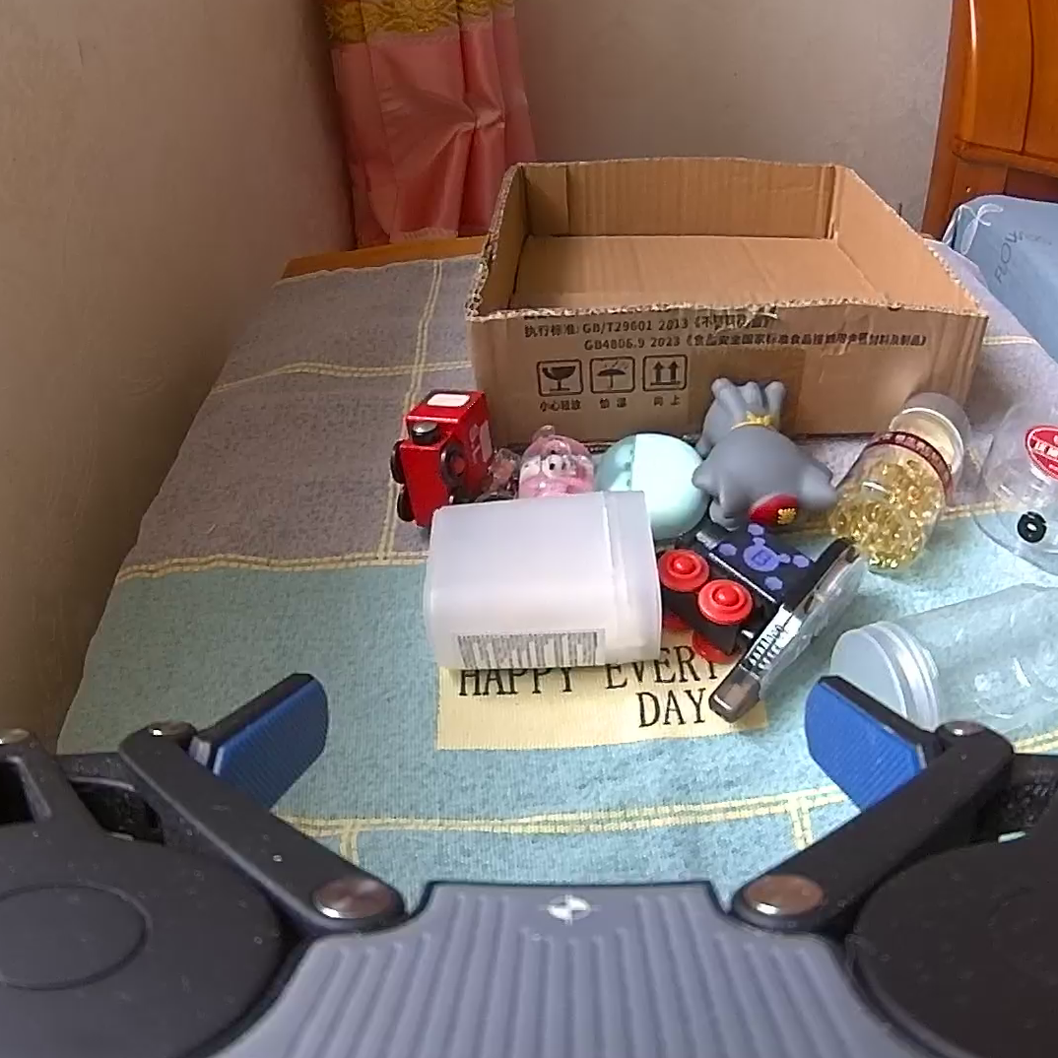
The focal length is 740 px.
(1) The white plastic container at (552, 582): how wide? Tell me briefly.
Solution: 3.2 inches
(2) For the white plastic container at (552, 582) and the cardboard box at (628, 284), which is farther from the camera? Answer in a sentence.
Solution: The cardboard box sits farther back.
